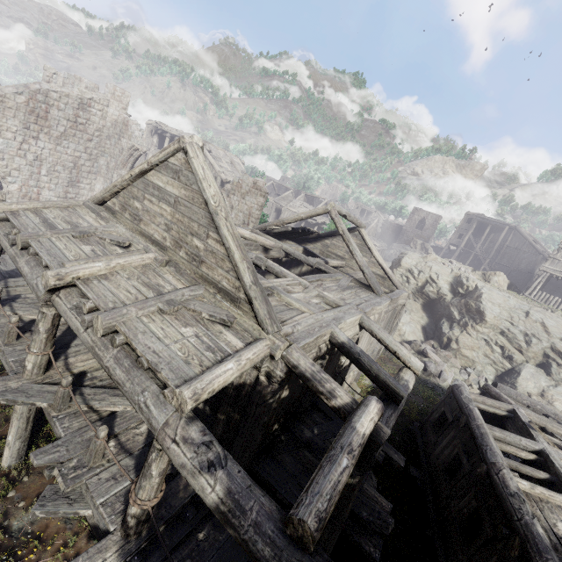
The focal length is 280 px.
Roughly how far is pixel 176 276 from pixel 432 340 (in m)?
21.4

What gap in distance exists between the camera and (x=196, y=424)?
4297 millimetres

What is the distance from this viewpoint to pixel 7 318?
7215 millimetres

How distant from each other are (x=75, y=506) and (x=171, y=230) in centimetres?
602

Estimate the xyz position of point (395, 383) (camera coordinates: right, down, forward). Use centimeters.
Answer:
(281, 251, 690)

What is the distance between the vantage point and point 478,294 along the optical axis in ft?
71.7

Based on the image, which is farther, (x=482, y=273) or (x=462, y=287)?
(x=482, y=273)

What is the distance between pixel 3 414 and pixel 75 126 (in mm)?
21020

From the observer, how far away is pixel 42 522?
20.9 feet

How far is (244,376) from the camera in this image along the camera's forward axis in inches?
246

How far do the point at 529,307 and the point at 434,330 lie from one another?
6649 millimetres

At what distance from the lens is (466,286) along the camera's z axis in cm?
2319

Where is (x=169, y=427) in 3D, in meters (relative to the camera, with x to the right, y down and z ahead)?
(-1.69, 2.20, 4.23)

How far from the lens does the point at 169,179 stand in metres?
7.58

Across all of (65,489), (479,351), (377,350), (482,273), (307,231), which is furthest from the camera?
(482,273)

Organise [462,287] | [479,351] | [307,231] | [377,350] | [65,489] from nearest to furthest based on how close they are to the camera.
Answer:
[65,489] → [377,350] → [307,231] → [479,351] → [462,287]

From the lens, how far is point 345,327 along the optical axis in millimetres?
8594

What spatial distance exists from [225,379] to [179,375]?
0.76m

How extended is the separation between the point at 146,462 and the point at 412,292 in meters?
26.1

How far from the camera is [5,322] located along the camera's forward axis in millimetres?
7730

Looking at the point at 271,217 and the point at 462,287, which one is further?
the point at 271,217

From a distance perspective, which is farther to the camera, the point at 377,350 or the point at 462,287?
the point at 462,287

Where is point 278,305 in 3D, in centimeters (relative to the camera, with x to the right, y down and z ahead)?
(-6, 70, 820)
